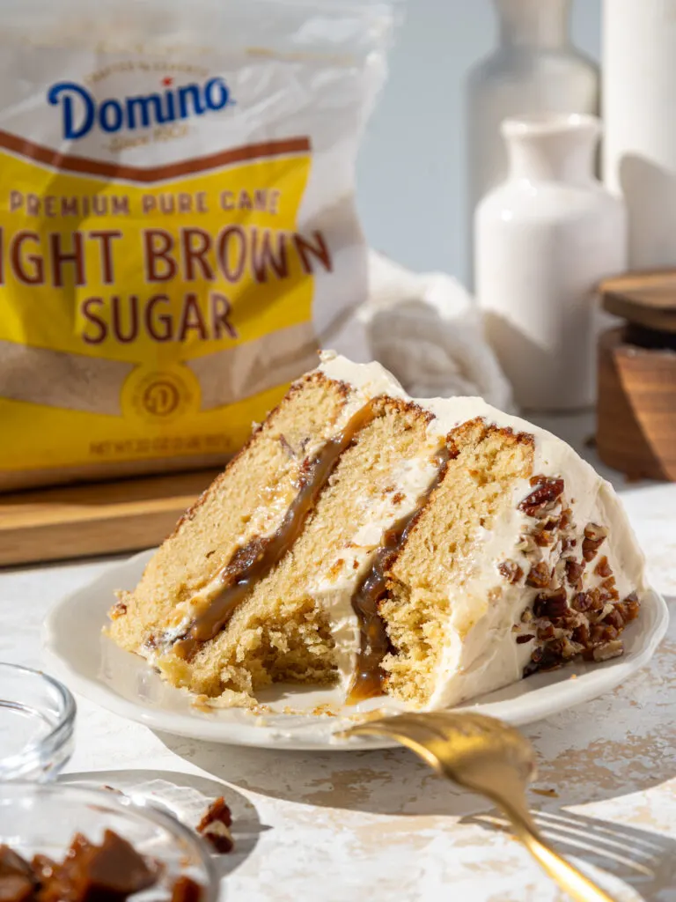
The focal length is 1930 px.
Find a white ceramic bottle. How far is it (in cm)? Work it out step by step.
Location: (548, 261)
Endpoints: (542, 410), (554, 114)
Apparent size = √((554 − 542)² + (410 − 114)²) = 296 px
Physical size ≈ 11.2 cm
Distance from the camera = focal length × physical size ÷ apparent size = 1930 × 11.2 ÷ 296 = 73.0 cm
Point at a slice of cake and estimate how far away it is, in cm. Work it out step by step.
Location: (385, 552)
Endpoints: (119, 595), (628, 530)
Apparent size = √((628 − 119)² + (595 − 530)²) = 513 px
Physical size ≈ 12.7 cm
Distance from the camera = focal length × physical size ÷ apparent size = 1930 × 12.7 ÷ 513 = 47.8 cm
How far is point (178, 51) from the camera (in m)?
0.615
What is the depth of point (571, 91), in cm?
78.6
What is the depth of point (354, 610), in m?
0.473
